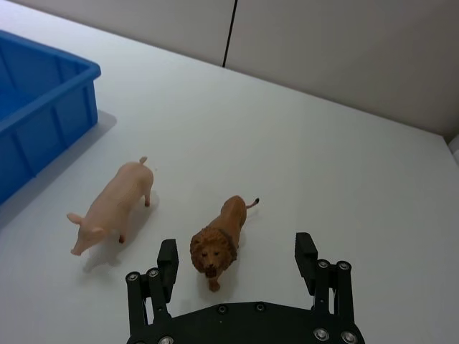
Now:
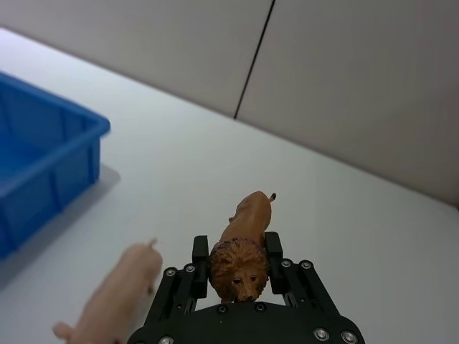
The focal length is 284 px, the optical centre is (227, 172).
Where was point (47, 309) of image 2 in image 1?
[64, 218]
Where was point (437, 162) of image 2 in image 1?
[420, 92]
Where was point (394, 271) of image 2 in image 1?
[369, 188]
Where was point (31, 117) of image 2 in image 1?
[30, 69]
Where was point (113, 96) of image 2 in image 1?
[106, 52]
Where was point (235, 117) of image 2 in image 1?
[223, 66]
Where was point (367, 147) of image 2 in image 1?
[352, 83]
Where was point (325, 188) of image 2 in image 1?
[309, 124]
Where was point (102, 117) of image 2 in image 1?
[93, 63]
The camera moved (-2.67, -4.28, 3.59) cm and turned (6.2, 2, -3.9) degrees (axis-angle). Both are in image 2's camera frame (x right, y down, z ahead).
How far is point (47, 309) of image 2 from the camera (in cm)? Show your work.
Match in image 1: (64, 218)
Lens distortion: small
With the camera's turn undone = (64, 218) rotated by (-6.2, -2, 3.9) degrees = (43, 239)
Shift in y = 239 − 309 = -70 px
Pixels from centre = 239 − 172 = 67 px
Depth = (focal length × move down − pixels from centre × move ahead) / shift = (284 × (-4.28) − 67 × 3.59) / (-70) = (-1215.52 − 240.53) / (-70) = -1456.05 / (-70) = 20.8 cm
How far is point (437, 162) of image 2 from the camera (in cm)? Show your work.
Match in image 1: (420, 92)
Lens distortion: small
With the camera's turn undone = (420, 92) rotated by (-6.2, -2, 3.9) degrees = (406, 138)
Shift in x = 406 − 437 = -31 px
Pixels from centre = 406 − 227 = 179 px
Depth = (focal length × move right − pixels from centre × move ahead) / shift = (284 × (-2.67) − 179 × 3.59) / (-31) = (-758.28 − 642.61) / (-31) = -1400.89 / (-31) = 45.2 cm
